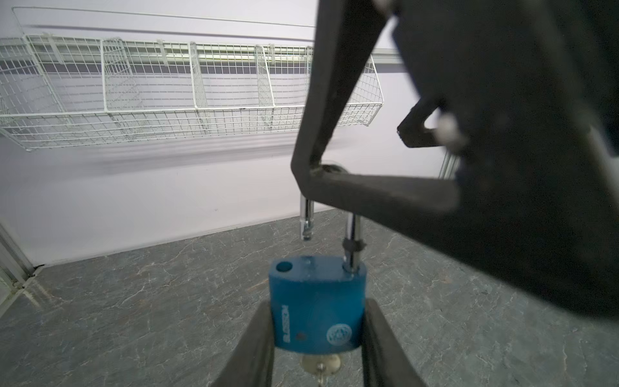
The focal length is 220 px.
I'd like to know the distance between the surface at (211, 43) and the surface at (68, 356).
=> About 52.4 cm
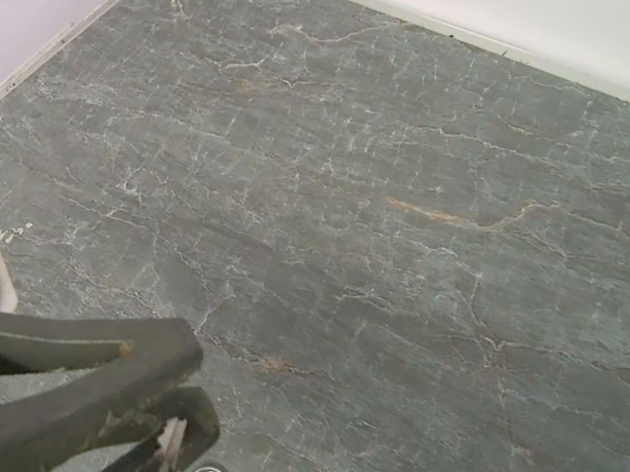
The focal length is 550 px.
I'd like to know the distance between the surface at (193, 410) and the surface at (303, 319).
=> About 31.2 cm
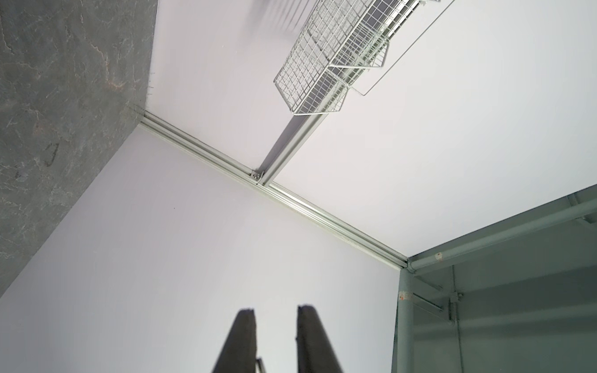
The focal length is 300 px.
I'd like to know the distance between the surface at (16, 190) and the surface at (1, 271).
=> About 17.4 cm
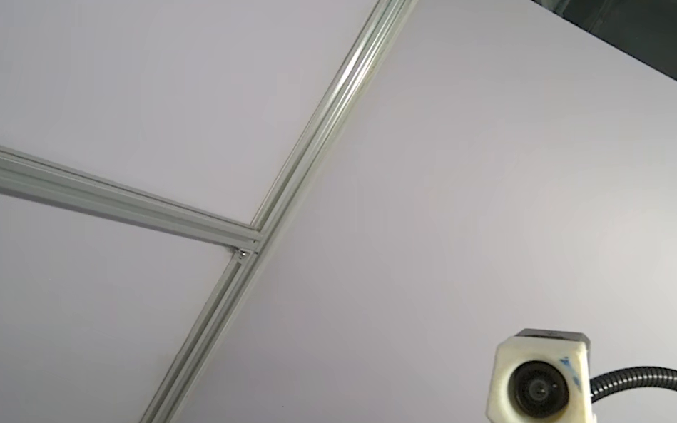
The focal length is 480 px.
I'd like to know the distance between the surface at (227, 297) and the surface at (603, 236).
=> About 62.5 cm
